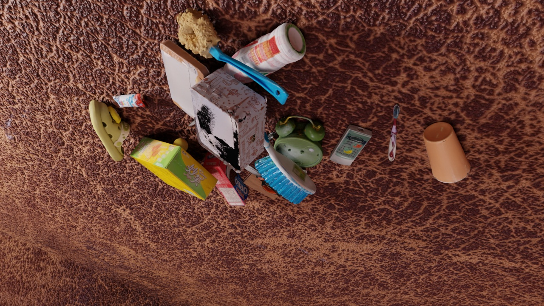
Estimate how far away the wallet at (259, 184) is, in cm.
113.8
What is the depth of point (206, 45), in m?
0.682
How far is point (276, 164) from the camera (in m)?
0.868
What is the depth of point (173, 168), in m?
1.020
